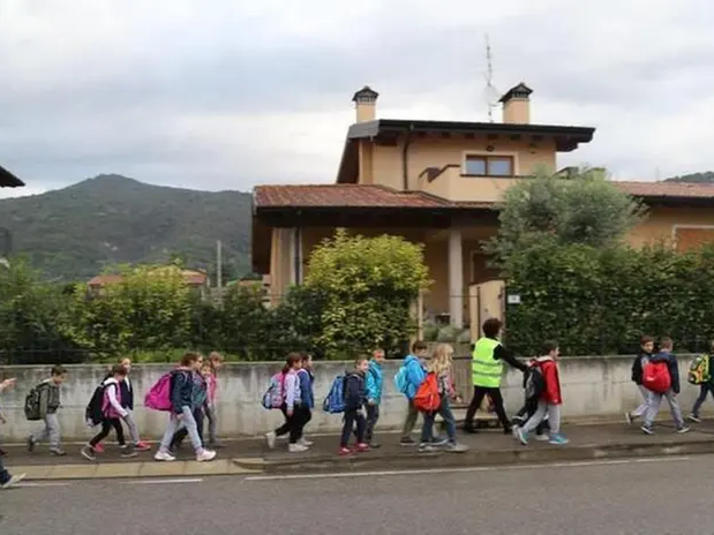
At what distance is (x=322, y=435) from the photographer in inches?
541

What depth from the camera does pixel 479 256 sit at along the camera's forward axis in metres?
24.8

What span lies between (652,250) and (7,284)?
1172cm

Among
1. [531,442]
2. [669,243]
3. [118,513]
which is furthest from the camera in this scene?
[669,243]

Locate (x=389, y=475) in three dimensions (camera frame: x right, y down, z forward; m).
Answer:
(0.40, 2.60, 10.60)

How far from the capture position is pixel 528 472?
10708mm

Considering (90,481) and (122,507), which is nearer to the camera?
(122,507)

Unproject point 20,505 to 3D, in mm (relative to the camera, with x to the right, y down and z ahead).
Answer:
(-3541, 2505, 8830)

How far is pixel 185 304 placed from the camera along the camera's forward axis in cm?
1449

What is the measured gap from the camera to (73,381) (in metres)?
13.3

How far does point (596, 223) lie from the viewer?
20.5m

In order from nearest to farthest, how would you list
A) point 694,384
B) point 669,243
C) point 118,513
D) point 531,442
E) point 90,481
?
1. point 118,513
2. point 90,481
3. point 531,442
4. point 694,384
5. point 669,243

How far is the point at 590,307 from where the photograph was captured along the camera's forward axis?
50.4 feet

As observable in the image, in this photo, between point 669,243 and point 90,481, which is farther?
point 669,243

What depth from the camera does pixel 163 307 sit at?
1440 centimetres

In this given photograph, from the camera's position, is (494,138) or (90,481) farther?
(494,138)

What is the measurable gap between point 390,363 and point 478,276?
432 inches

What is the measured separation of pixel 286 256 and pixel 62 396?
941 centimetres

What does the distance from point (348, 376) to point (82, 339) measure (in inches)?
196

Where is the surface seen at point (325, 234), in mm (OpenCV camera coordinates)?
(-826, -870, 22454)

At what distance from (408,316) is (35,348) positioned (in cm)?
634

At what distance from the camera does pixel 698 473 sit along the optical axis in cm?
1027

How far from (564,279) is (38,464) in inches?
360
